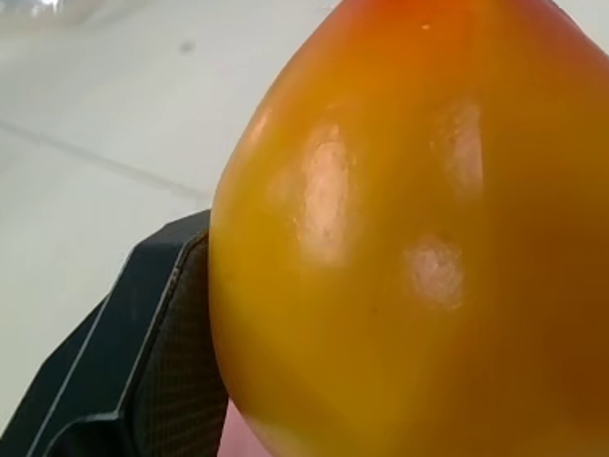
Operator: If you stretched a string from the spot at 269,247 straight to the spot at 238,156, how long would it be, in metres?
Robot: 0.015 m
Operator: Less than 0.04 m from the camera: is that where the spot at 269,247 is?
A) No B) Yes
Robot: A
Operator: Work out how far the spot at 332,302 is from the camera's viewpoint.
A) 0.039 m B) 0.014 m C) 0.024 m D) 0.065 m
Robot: D
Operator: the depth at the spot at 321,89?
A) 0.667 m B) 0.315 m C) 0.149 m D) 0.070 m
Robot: D
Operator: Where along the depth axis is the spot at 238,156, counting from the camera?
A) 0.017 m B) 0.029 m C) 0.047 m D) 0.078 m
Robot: D
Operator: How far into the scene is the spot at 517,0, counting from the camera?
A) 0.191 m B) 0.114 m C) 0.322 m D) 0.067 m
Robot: D
